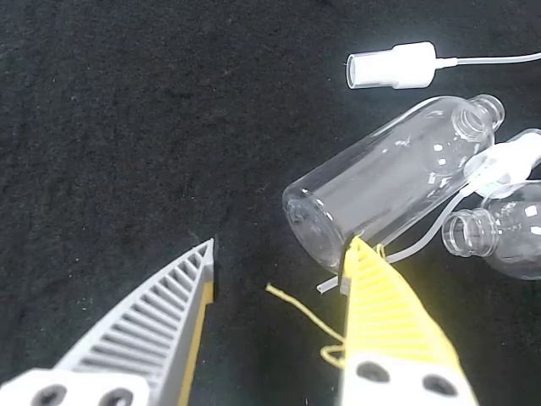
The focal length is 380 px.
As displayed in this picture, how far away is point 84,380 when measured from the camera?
0.233 ft

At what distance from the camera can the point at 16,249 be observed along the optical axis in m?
0.161

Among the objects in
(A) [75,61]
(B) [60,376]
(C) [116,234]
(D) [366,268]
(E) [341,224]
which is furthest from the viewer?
(A) [75,61]

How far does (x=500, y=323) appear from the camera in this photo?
162 millimetres

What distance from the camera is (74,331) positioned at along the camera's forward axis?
0.150 meters

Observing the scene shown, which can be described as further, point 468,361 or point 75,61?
point 75,61

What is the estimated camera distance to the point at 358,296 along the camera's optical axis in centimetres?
10.3

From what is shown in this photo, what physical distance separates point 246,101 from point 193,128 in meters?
0.032

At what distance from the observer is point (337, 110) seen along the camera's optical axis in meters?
0.205

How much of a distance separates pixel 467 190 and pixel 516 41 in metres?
0.135

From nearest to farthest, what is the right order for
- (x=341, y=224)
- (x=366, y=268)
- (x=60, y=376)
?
(x=60, y=376) < (x=366, y=268) < (x=341, y=224)

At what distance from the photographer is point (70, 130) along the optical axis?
18.8cm

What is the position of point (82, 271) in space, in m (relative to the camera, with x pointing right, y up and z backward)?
(-0.073, -0.030, -0.160)

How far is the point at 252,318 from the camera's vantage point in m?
0.156

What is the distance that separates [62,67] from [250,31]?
0.106 metres

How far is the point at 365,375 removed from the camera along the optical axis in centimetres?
7.8

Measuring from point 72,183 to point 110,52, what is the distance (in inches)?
3.20

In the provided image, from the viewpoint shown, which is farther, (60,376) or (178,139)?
(178,139)

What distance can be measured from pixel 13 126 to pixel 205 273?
0.138 meters

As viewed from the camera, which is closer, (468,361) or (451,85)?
(468,361)

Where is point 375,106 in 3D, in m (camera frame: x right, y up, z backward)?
(0.062, 0.049, -0.208)

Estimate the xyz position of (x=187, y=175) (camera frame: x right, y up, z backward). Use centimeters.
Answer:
(-3.5, 1.1, -18.2)

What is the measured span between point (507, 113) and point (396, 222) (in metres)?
0.122
